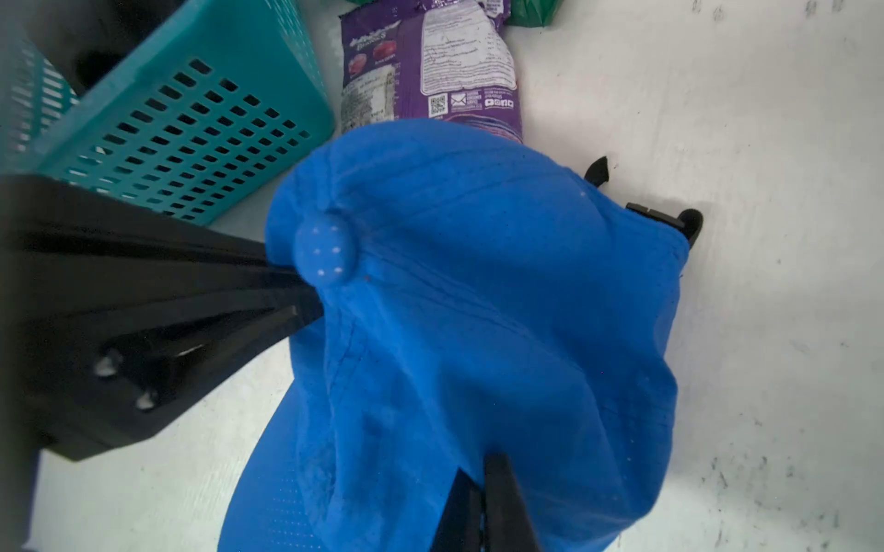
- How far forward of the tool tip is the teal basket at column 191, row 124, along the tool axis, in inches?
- ~4.9 inches
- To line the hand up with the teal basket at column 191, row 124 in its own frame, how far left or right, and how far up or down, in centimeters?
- 14.9 centimeters to the left; 8.7 centimeters up
